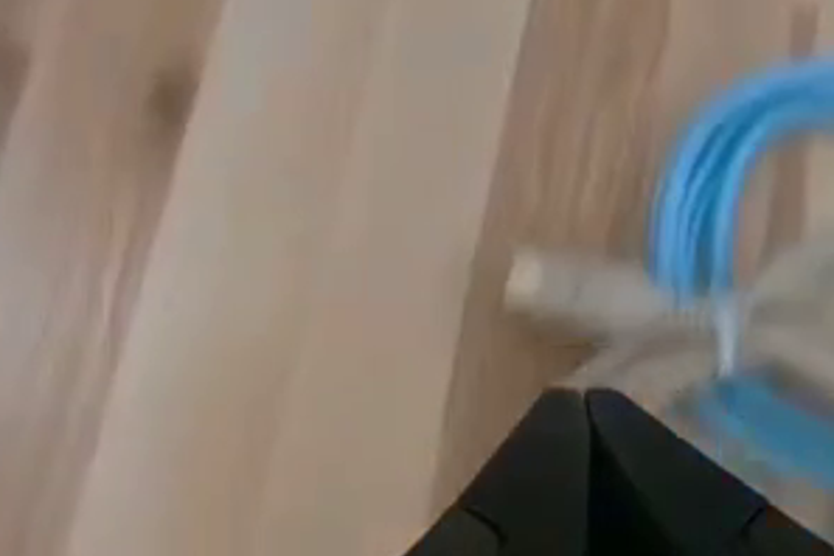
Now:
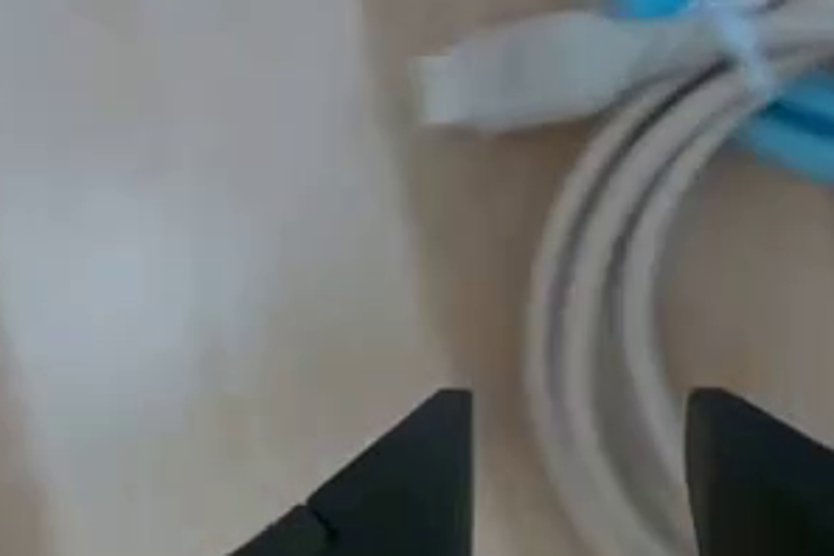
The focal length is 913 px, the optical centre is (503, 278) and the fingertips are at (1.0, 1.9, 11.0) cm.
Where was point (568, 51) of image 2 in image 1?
[617, 287]
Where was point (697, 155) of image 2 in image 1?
[668, 392]
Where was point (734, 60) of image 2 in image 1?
[715, 342]
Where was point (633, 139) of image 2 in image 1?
[629, 364]
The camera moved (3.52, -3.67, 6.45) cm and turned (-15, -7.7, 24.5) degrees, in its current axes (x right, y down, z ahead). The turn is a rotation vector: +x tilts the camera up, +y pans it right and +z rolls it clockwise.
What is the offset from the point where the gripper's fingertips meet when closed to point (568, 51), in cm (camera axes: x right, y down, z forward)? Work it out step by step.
Match in image 1: (617, 287)
Lens distortion: small
Corrected for the turn = (617, 287) rotated by (15, 7.7, -24.5) degrees = (689, -32)
Shift in x = 689 - 568 = 121 px
Pixels from centre = 689 - 503 = 186 px
Depth = (focal length × move right - pixels from centre × move ahead) / shift = (913 × 3.52 - 186 × 6.45) / 121 = (3213.76 - 1199.7) / 121 = 2014.06 / 121 = 16.6 cm
Right of the camera = (x - centre x) × depth / focal length = (568 - 503) × 16.6 / 913 = 1.2 cm
Down from the camera = (y - centre y) × depth / focal length = (51 - 278) × 16.6 / 913 = -4.1 cm
Offset = (right, down, depth) - fingertips = (1.2, -4.1, 16.6) - (1.0, 1.9, 11.0) = (0.2, -6.0, 5.6) cm
Would the fingertips close on that exact spot? no
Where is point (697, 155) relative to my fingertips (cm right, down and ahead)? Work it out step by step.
Match in image 1: (668, 392)
Lens distortion: small
Corrected for the turn = (668, 392) rotated by (15, 7.7, -24.5) degrees = (781, 48)
Shift in y = 48 - 155 = -107 px
Pixels from centre = 48 - 278 = -230 px
Depth = (focal length × move down - pixels from centre × move ahead) / shift = (913 × (-3.67) - (-230) × 6.45) / (-107) = (-3350.71 - (-1483.5)) / (-107) = -1867.21 / (-107) = 17.5 cm
Right of the camera = (x - centre x) × depth / focal length = (697 - 503) × 17.5 / 913 = 3.7 cm
Down from the camera = (y - centre y) × depth / focal length = (155 - 278) × 17.5 / 913 = -2.4 cm
Offset = (right, down, depth) - fingertips = (3.7, -2.4, 17.5) - (1.0, 1.9, 11.0) = (2.7, -4.3, 6.5) cm
Would the fingertips close on that exact spot? no
